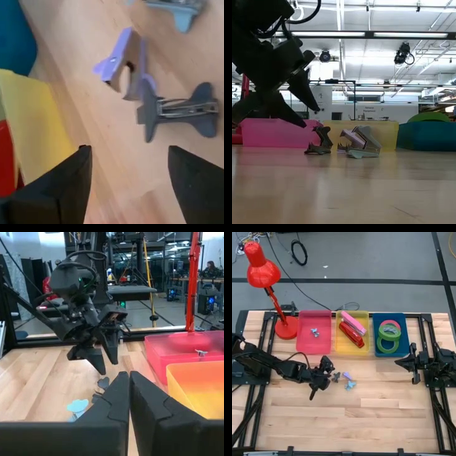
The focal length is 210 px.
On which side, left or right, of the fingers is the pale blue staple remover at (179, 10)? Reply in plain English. Should be right.
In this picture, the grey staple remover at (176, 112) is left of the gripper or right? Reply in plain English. Right for the grey staple remover at (176, 112).
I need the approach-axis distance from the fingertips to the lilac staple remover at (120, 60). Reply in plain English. Estimated 0.060 m.
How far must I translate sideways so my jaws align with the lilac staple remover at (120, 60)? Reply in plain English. Looks like 0.004 m to the left.
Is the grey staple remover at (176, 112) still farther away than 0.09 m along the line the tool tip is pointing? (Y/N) N
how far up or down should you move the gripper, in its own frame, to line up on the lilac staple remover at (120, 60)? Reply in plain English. Offset is 0.044 m up.
